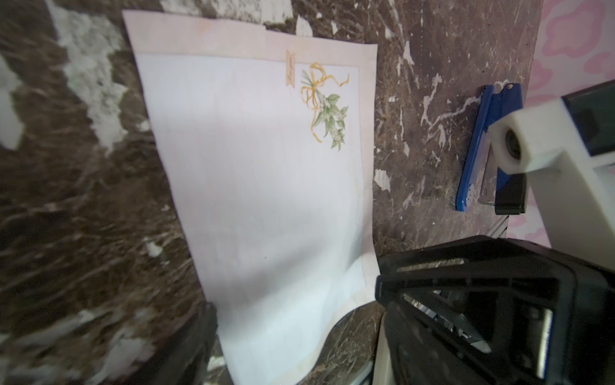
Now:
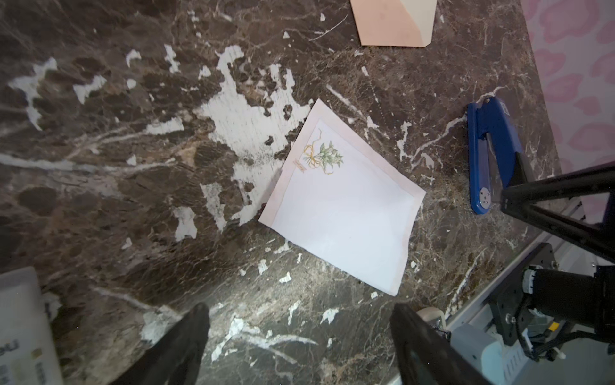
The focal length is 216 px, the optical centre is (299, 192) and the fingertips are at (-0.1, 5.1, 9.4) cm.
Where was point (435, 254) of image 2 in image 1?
[417, 248]
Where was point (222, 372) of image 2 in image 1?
out of view
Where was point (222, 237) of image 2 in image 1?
[108, 166]
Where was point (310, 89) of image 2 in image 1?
out of view
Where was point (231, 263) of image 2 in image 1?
[126, 228]
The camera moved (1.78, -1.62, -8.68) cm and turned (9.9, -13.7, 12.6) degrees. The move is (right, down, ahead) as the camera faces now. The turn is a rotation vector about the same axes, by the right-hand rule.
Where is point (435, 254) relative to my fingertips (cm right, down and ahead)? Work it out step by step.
Same point in image 1: (417, 248)
Lens distortion: small
Without the rotation = (417, 248) rotated by (-9.9, 13.7, -12.6) degrees = (524, 264)
Disparity in x = 524 − 435 = 89 px
Pixels from centre = 524 − 299 = 225 px
Depth = (focal length × move right − pixels from centre × move ahead) ÷ disparity = (216 × 1.78 − 225 × (-8.68)) ÷ 89 = (384.48 − (-1953)) ÷ 89 = 2337.48 ÷ 89 = 26.3 cm
Right of the camera ≈ 16.7 cm
Down from the camera ≈ 7.1 cm
From the fingertips = (right, down, depth) − fingertips = (16.7, 7.1, 26.3) − (-0.1, 5.1, 9.4) = (16.8, 2.0, 16.9) cm
Between the fingers? no
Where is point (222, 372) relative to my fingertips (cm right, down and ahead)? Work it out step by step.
Same point in image 1: out of view, so can't triangulate
Depth by eye ≈ 15.9 cm
Right of the camera ≈ -5.7 cm
Down from the camera ≈ 12.4 cm
From the fingertips = (right, down, depth) − fingertips = (-5.7, 12.4, 15.9) − (-0.1, 5.1, 9.4) = (-5.6, 7.3, 6.5) cm
Between the fingers? no
